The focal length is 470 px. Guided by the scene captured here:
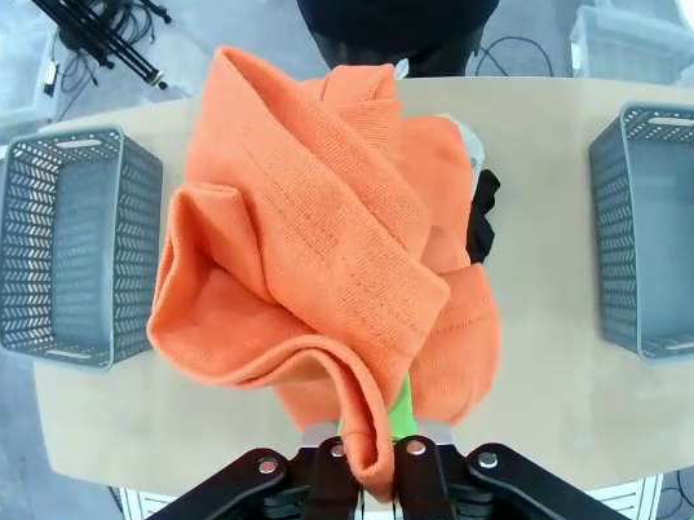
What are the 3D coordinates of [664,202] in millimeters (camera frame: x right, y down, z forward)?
(454, -80, 556)

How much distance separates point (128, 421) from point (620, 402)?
28.38 inches

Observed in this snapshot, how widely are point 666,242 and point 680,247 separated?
28 mm

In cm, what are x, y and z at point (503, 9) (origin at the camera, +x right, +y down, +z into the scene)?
(56.6, -91.2, 146.9)

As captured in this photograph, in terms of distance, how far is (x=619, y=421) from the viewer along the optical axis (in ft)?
1.824

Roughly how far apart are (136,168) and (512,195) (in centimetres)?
49.2

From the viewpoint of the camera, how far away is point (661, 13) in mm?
1381

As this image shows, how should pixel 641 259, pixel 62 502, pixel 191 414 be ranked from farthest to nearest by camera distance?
pixel 62 502 → pixel 191 414 → pixel 641 259

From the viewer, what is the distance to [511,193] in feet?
1.918

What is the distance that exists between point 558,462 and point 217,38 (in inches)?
66.23

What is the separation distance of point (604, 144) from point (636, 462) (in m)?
0.460

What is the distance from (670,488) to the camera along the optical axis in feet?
4.514

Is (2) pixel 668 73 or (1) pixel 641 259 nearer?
(1) pixel 641 259

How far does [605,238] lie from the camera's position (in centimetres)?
53.6

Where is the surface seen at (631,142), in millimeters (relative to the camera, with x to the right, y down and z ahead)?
(404, -165, 565)

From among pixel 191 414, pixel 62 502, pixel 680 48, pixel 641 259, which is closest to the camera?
pixel 641 259

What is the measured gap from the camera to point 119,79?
1.595 m

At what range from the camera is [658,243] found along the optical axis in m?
0.555

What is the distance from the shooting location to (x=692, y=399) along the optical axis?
1.782 feet

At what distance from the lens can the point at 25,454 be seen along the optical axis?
1.592 meters

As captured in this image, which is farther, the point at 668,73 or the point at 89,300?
the point at 668,73

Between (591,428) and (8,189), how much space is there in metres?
0.889

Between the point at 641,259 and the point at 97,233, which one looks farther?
the point at 97,233
